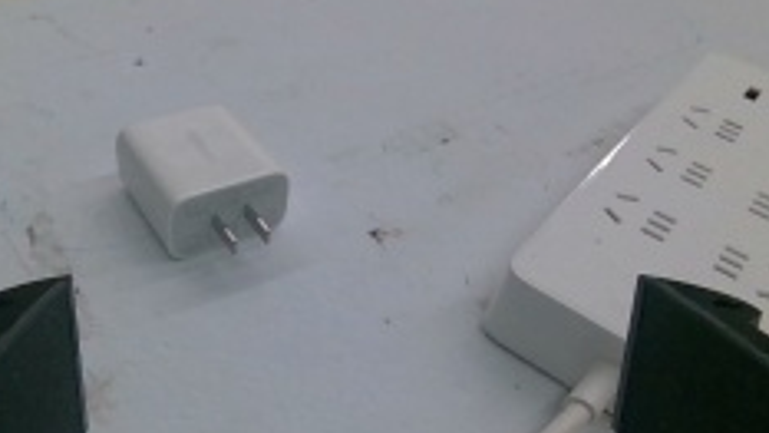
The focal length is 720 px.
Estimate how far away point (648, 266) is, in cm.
23.1
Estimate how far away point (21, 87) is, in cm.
32.1
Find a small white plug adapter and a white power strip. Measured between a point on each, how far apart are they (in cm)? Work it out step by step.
Small white plug adapter: pixel (202, 176), depth ≈ 24.6 cm
White power strip: pixel (717, 203), depth ≈ 25.9 cm
Difference in the image plane ≈ 18.5 cm
Depth difference = 25.9 − 24.6 = 1.3 cm
Total distance = √(difference in the image plane² + depth difference²) = √(18.5² + 1.3²) = 18.5 cm
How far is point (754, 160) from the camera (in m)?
0.280
